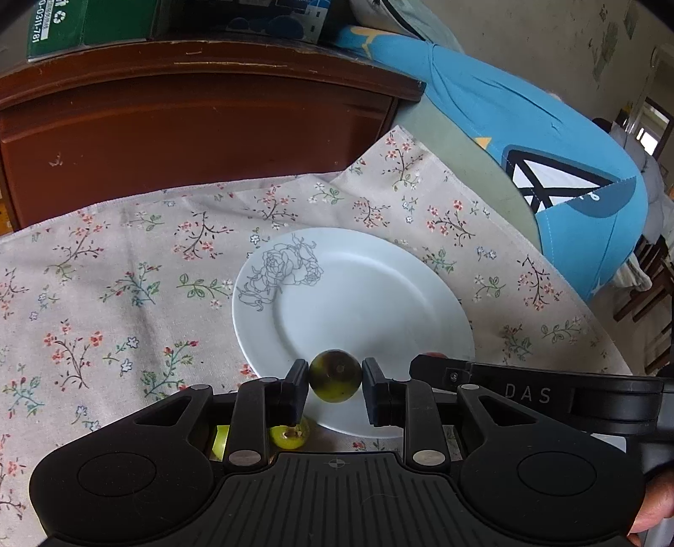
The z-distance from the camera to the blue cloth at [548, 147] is 22.7 centimetres.
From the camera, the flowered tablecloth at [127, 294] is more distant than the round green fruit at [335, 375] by 6.6 centimetres.
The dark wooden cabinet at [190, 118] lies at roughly 23.3 centimetres from the camera.
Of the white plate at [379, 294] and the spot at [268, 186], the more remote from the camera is the spot at [268, 186].
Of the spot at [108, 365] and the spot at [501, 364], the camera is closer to the spot at [108, 365].
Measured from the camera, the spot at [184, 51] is 17.1 centimetres away.
